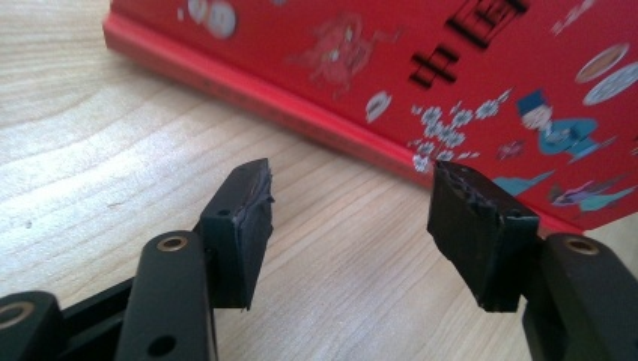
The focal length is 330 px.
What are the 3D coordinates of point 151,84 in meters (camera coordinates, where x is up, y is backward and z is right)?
(0.033, -0.112, -0.058)

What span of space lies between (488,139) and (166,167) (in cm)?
12.2

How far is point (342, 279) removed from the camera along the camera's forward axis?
129mm

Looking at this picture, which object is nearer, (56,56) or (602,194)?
(56,56)

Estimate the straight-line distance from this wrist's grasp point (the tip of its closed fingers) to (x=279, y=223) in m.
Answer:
0.031

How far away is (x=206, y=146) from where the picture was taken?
0.382ft

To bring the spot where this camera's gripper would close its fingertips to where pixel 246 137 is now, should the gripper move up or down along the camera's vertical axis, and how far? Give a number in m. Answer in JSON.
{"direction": "up", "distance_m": 0.018}

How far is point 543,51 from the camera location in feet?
0.332

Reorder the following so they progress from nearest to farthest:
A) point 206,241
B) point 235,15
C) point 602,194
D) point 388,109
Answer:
point 206,241 < point 235,15 < point 388,109 < point 602,194

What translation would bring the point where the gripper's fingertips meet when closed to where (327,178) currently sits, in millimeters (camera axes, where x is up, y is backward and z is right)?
(3, -27, -6)

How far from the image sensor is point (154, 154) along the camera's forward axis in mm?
107

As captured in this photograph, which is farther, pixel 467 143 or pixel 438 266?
pixel 438 266

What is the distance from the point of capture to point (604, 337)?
44mm

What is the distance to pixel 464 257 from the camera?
3.10 inches

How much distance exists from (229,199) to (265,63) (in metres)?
0.054

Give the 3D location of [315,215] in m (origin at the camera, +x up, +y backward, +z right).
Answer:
(-0.014, -0.131, -0.002)

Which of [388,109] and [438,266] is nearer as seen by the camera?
[388,109]

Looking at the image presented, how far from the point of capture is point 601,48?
3.89 inches

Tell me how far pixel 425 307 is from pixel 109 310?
0.124 metres

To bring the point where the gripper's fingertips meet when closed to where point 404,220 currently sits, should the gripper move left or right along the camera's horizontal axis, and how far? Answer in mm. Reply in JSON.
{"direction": "right", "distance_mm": 30}

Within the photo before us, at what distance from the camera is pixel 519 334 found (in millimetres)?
169

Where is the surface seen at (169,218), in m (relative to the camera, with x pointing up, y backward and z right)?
(-0.012, -0.104, -0.048)

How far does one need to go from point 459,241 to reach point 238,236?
0.175 feet

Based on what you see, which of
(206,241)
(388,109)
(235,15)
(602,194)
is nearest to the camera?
(206,241)

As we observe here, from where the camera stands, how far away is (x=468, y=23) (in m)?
0.096

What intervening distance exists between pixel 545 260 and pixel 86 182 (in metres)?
0.118

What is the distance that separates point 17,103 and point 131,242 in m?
0.051
